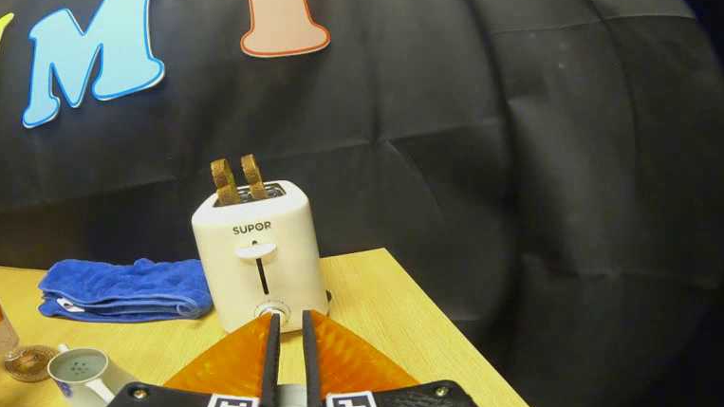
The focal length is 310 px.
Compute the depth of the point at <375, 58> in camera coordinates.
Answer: 0.492 m
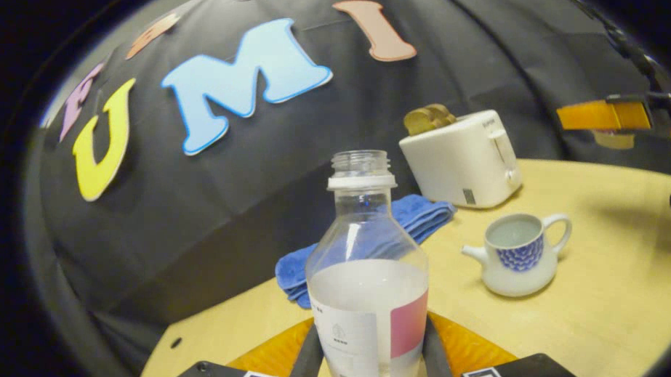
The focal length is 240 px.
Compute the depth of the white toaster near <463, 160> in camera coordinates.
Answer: 0.330 m
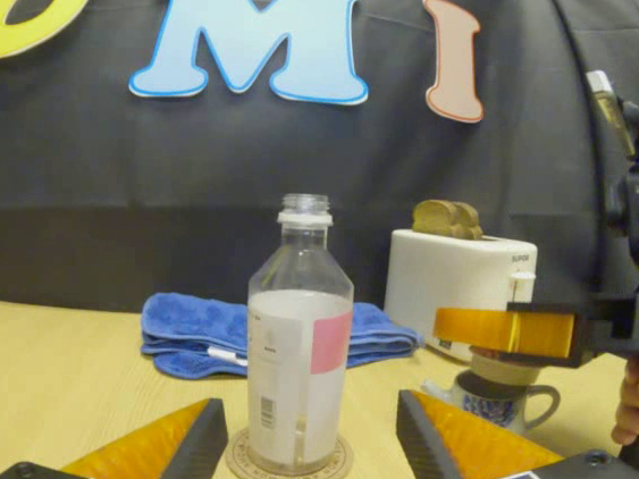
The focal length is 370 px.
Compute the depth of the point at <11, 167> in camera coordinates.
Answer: 0.392 m
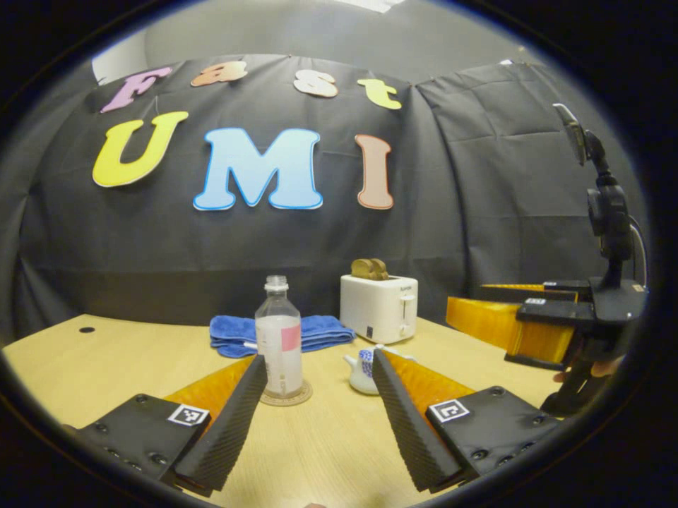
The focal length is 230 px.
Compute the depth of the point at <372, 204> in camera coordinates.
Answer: 0.696 m
